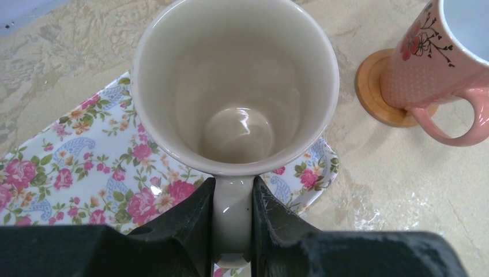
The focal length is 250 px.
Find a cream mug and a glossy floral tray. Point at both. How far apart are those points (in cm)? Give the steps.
Cream mug: pixel (234, 80), depth ≈ 16.6 cm
Glossy floral tray: pixel (89, 174), depth ≈ 23.2 cm
Difference across the image ≈ 15.9 cm
Depth difference = 23.2 − 16.6 = 6.6 cm
Total distance = √(difference across the image² + depth difference²) = √(15.9² + 6.6²) = 17.2 cm
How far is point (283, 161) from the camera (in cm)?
10.1
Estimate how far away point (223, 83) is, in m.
0.167
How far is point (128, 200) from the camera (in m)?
0.227
